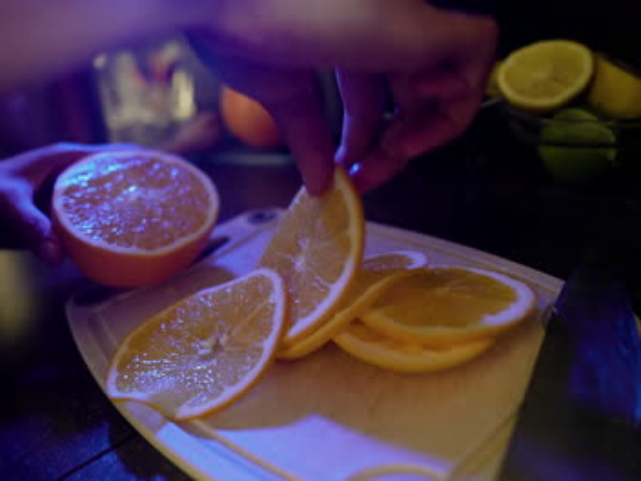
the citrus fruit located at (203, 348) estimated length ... 8.7 centimeters
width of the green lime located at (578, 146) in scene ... 4.4 centimeters
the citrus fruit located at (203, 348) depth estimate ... 31.2 centimeters
